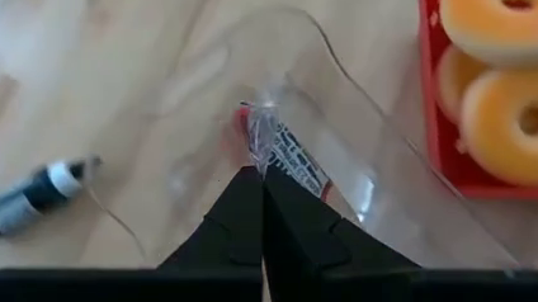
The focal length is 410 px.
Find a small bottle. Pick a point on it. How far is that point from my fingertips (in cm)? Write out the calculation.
Where the fingertips would meet: pixel (261, 180), depth ≈ 11.0 cm
Small bottle: pixel (18, 207), depth ≈ 33.0 cm
Forward = object depth - fingertip depth = 33.0 - 11.0 = 22.0 cm
Right of the fingertips ≈ -17.6 cm
Down from the fingertips ≈ 6.0 cm
Total distance = √(forward² + right² + down²) = √(22.0² + (-17.6)² + 6.0²) = 28.8 cm
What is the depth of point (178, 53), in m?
0.382
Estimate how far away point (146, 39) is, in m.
0.392
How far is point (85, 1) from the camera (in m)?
0.418
